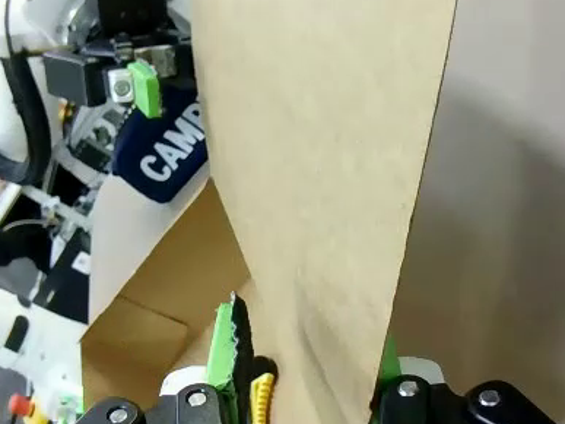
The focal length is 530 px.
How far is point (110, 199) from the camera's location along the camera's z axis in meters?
0.806

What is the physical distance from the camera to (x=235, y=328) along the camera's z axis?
0.513 ft

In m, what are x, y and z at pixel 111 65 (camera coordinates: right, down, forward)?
(-0.114, -0.096, 0.331)

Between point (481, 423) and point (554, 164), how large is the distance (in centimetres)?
20.4

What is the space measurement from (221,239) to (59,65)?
0.168m

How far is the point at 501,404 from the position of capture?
10.7 centimetres

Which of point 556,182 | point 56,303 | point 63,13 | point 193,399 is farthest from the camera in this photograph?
point 56,303

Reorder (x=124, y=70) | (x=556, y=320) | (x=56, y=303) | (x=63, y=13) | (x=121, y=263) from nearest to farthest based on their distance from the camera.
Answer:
1. (x=556, y=320)
2. (x=124, y=70)
3. (x=63, y=13)
4. (x=121, y=263)
5. (x=56, y=303)

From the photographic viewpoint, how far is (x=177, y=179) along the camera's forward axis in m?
0.596

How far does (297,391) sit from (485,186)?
17.1 cm

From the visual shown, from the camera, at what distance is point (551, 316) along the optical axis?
0.752ft

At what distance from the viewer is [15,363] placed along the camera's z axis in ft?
2.274

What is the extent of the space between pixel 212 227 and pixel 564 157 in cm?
23.3

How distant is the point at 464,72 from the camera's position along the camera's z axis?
1.155 ft

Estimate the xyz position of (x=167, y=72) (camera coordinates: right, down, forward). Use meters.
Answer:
(-0.077, -0.091, 0.338)

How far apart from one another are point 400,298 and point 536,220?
0.092m

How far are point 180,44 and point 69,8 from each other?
11.4 cm

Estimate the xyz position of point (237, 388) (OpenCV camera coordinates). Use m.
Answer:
(-0.012, 0.046, 0.135)

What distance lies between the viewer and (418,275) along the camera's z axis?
304 mm

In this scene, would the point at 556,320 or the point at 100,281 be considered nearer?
the point at 556,320

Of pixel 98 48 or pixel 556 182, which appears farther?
pixel 98 48

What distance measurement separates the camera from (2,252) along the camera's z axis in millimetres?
2445

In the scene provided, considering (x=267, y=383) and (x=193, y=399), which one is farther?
(x=267, y=383)
